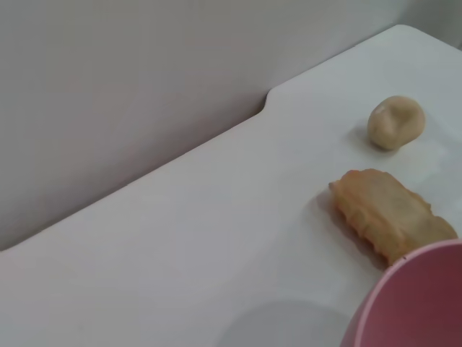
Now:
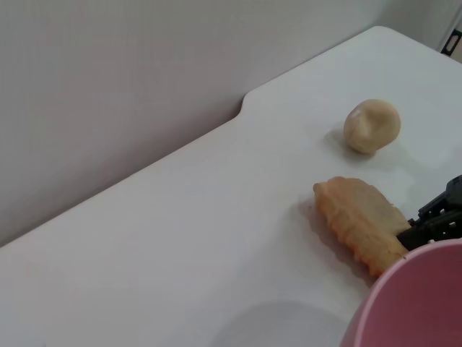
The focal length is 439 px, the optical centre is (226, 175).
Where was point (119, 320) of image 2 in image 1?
[145, 305]
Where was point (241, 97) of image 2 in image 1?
[265, 93]
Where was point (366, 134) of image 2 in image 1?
[390, 130]
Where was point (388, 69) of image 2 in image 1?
[413, 67]
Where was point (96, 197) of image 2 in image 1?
[123, 188]
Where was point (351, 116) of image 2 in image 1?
[376, 112]
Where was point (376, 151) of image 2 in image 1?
[400, 147]
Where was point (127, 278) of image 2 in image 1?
[153, 265]
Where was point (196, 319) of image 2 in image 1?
[220, 307]
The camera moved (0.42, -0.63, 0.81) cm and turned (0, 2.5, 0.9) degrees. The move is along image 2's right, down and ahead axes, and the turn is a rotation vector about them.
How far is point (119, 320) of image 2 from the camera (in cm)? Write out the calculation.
In image 1: (145, 305)
Lens distortion: small
With the camera's turn undone = (145, 305) rotated by (0, -2.5, -0.9) degrees = (127, 308)
Shift in y = 308 - 320 = -12 px
Pixels from centre = 308 - 175 = 133 px
Depth = (focal length * move down - pixels from centre * move ahead) / shift = (439 * (-0.63) - 133 * 0.81) / (-12) = (-276.57 - 107.73) / (-12) = -384.3 / (-12) = 32.0 cm
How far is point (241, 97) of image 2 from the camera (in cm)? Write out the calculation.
In image 1: (265, 93)
Lens distortion: small
With the camera's turn undone = (265, 93) rotated by (0, -2.5, -0.9) degrees = (244, 93)
Shift in y = 93 - 97 = -4 px, too small to triangulate
Estimated depth: about 54.5 cm
